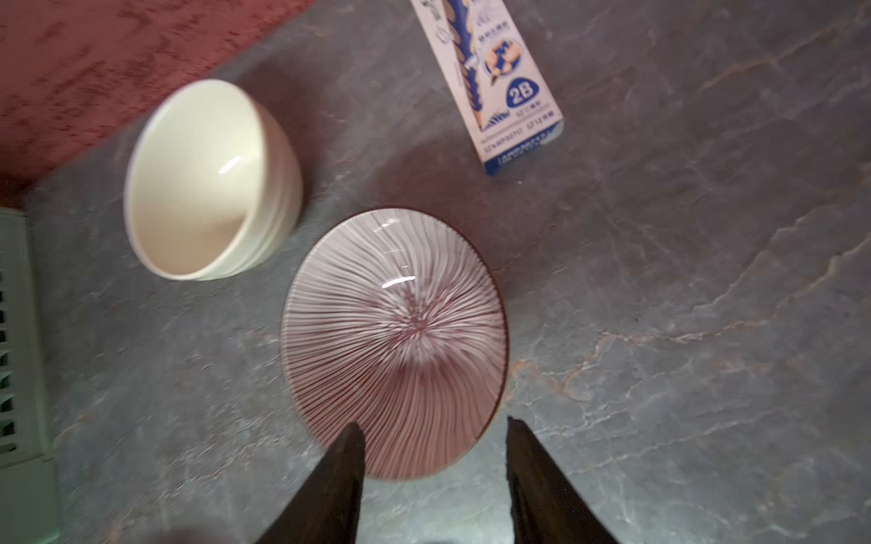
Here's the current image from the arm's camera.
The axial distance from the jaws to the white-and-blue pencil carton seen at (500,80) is 14 centimetres.
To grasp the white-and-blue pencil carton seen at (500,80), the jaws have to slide right.
